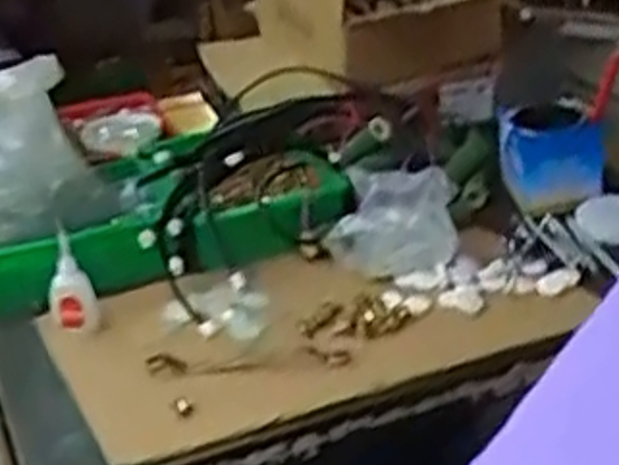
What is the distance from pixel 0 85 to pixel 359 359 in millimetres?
420

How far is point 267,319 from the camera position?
1063mm

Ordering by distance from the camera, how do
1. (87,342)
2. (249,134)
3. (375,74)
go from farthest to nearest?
(375,74)
(249,134)
(87,342)

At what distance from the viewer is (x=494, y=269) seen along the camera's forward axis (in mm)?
1087

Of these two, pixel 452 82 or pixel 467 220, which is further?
pixel 452 82

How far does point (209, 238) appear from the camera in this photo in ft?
3.69

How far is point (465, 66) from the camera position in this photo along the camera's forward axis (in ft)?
4.45

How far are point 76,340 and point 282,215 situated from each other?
253mm

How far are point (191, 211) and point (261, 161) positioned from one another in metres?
0.10

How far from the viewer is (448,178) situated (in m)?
1.15

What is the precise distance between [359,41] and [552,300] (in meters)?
0.40

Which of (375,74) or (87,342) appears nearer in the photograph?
(87,342)

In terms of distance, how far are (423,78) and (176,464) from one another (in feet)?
2.03

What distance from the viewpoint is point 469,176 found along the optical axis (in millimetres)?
1219

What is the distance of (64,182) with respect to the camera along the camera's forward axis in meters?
1.09

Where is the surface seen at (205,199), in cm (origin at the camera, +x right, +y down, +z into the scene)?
(-10.6, -3.3, 112.5)

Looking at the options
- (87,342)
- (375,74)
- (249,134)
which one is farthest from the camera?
(375,74)

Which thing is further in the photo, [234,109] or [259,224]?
[234,109]

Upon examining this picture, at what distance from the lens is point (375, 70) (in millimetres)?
1286

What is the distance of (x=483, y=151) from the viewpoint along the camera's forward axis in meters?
1.25

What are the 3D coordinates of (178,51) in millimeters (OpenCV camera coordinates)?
(-297, -410, 2505)

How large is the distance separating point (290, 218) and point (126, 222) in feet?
0.56

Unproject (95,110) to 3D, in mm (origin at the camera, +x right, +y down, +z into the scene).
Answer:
(-255, -145, 1322)
